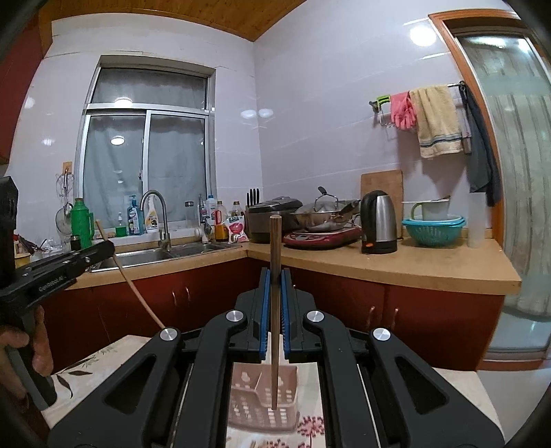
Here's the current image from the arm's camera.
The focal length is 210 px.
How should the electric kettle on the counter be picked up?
By its handle, keeping it upright
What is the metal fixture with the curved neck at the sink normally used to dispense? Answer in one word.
Water
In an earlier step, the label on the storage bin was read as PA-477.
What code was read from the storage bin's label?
PA-477
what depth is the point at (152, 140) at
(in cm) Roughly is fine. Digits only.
140
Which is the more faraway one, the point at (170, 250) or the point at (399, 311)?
point at (170, 250)
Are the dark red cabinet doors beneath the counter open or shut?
They are shut
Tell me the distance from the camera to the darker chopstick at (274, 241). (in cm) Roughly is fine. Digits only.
11
